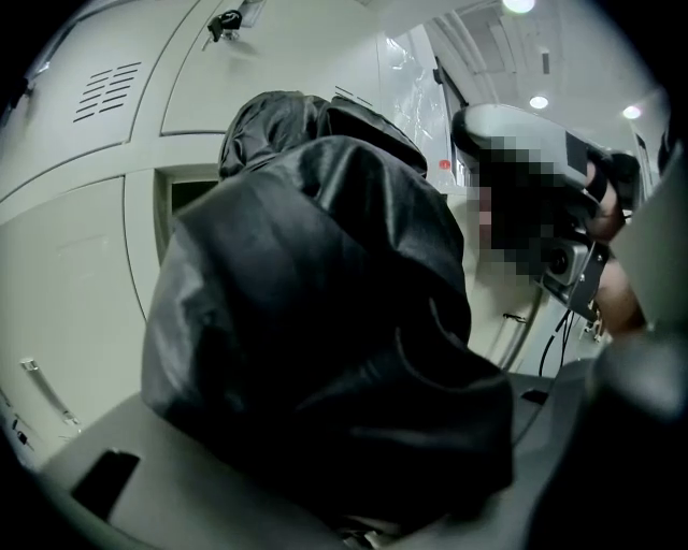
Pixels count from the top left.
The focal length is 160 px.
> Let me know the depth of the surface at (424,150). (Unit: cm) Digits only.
38.0
